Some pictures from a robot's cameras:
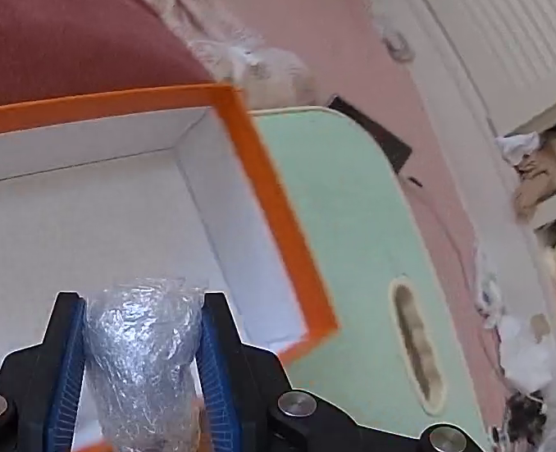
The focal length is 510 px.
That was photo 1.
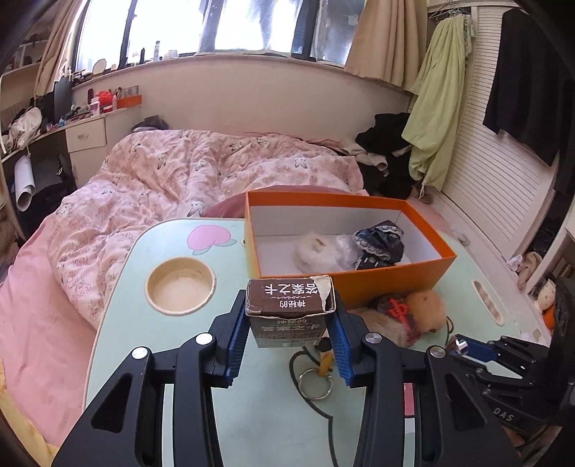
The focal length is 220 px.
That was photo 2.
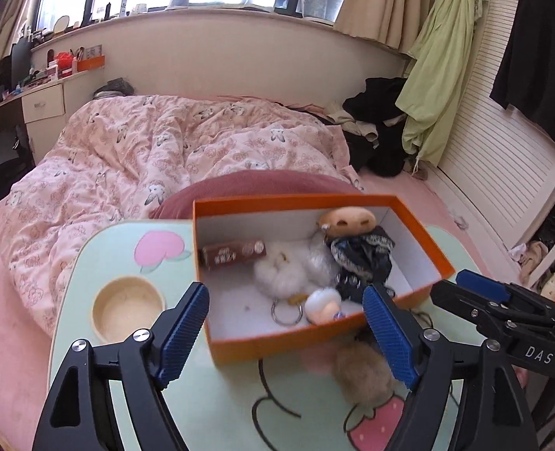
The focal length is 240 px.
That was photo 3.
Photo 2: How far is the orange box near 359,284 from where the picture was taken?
7 in

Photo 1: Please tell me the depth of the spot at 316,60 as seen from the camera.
30 in

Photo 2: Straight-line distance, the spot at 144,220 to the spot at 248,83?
42 in

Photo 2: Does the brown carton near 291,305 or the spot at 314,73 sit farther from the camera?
The spot at 314,73

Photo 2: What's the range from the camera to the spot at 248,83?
43 in

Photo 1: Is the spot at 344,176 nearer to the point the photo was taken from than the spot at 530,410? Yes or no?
Yes

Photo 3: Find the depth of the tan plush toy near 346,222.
9 in

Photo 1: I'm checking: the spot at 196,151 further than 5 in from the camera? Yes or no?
Yes

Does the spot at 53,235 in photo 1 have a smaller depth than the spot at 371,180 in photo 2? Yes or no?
Yes

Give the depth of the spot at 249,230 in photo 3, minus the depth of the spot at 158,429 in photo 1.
5 in

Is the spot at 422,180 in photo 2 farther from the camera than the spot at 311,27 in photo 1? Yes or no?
Yes

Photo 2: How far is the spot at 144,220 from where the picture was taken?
22 in

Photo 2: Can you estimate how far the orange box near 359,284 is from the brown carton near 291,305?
4 in

